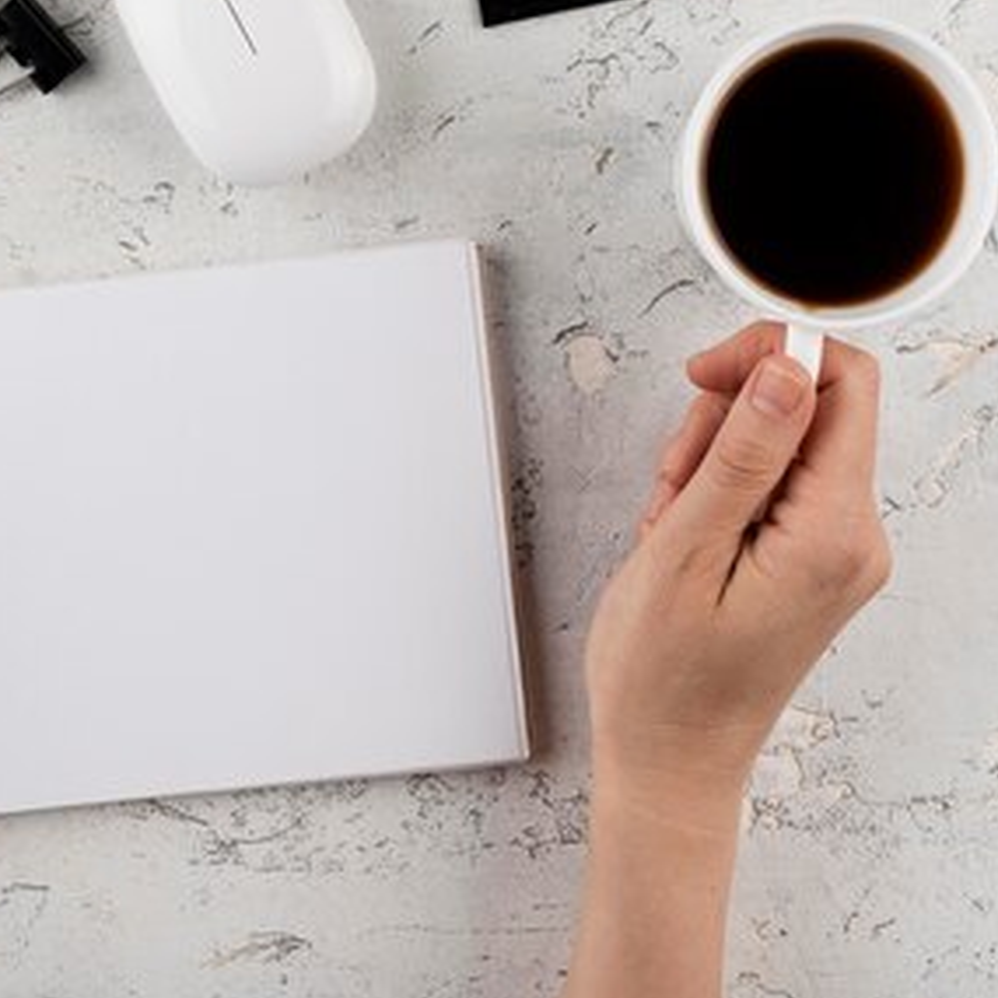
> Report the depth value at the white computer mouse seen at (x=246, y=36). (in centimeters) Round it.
66 centimeters
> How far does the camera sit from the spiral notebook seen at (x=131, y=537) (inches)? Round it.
28 inches
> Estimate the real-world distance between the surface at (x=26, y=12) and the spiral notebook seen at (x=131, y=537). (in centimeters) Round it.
14 centimeters
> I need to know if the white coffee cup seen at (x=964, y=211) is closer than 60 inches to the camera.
yes
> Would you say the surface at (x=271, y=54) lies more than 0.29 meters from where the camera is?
yes
